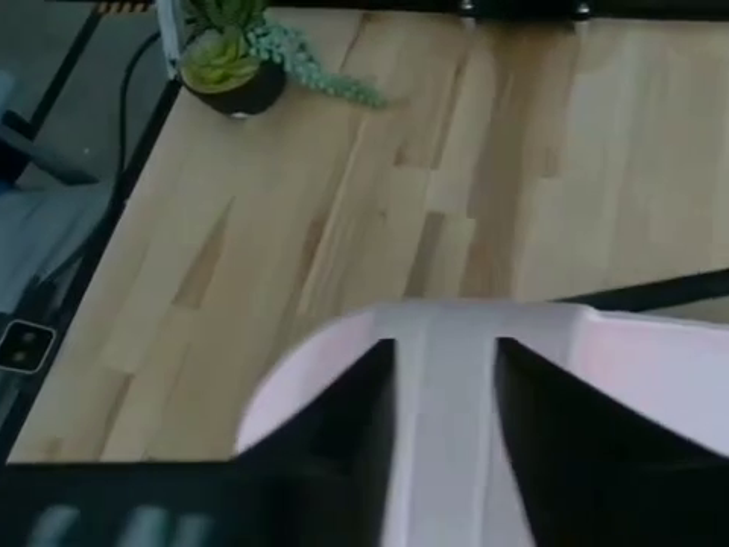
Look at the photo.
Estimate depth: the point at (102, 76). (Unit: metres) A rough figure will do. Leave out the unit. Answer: 2.03
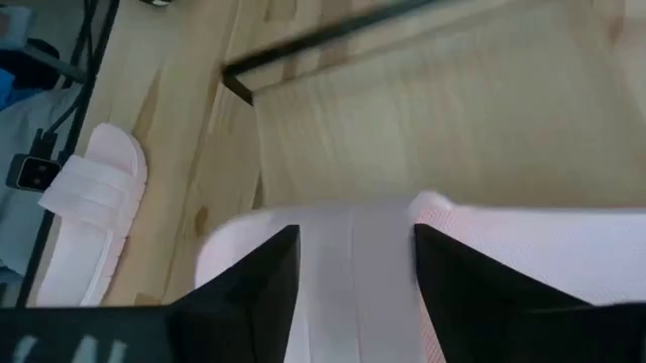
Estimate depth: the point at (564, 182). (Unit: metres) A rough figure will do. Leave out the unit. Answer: 0.28
